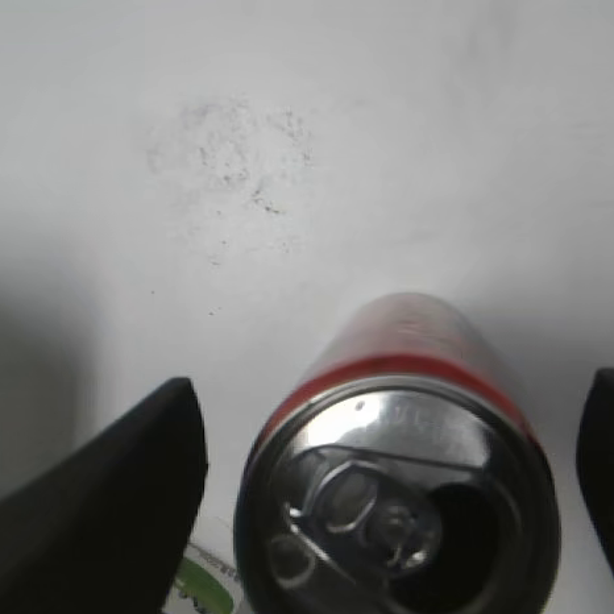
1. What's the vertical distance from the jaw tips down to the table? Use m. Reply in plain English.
The drop is 0.130 metres.
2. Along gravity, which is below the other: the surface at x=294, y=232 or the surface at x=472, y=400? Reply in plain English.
The surface at x=294, y=232 is lower.
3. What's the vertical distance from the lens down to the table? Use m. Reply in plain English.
The camera is at 0.250 metres.
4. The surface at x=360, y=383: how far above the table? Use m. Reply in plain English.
It's 0.142 metres up.
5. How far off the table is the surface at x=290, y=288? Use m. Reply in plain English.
Its height is 0.000 metres.
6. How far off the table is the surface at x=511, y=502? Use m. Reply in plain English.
Its height is 0.143 metres.
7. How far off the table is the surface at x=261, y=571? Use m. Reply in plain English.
It's 0.141 metres up.
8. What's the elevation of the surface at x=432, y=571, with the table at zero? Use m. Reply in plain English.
It's 0.143 metres up.
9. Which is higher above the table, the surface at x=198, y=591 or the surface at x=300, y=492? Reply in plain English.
The surface at x=300, y=492 is higher.
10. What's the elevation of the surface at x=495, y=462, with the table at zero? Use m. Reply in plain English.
Its height is 0.143 metres.
